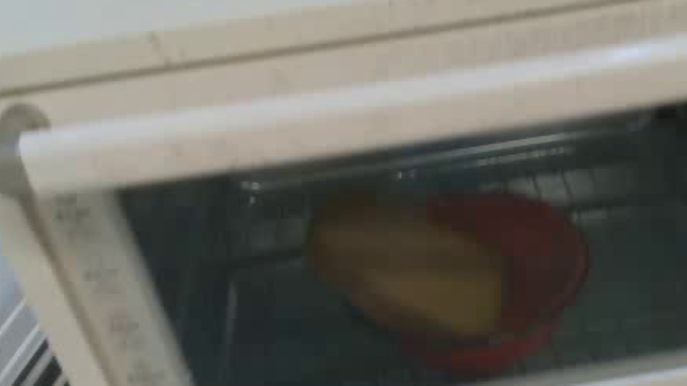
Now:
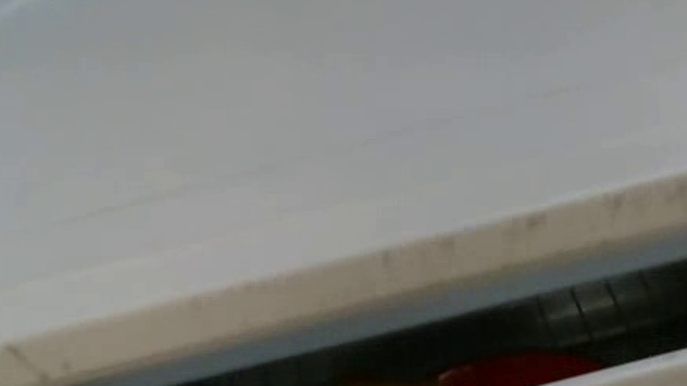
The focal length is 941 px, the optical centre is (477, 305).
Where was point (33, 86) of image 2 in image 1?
out of view
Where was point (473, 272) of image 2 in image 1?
[445, 21]
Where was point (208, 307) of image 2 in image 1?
[276, 23]
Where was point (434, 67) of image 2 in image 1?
out of view
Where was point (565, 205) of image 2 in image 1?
out of view
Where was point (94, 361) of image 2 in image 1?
[200, 54]
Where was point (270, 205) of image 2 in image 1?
out of view
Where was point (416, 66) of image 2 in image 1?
out of view
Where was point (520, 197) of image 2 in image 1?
out of view
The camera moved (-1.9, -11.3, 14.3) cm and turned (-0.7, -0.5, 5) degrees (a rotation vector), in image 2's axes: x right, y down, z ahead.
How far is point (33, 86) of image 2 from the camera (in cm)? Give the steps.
Match in image 1: out of view, so can't triangulate
Depth ≈ 36.5 cm
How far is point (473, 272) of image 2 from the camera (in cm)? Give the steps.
Match in image 1: (445, 21)
Lens distortion: small
With the camera's turn undone = (445, 21) rotated by (0.7, 0.5, -5) degrees = (428, 12)
Shift in y = 12 - 272 = -260 px
Pixels from centre = 12 - 305 = -293 px
Depth = (focal length * move down - pixels from centre * move ahead) / shift = (941 * (-11.3) - (-293) * 14.3) / (-260) = (-10633.3 - (-4189.9)) / (-260) = -6443.4 / (-260) = 24.8 cm
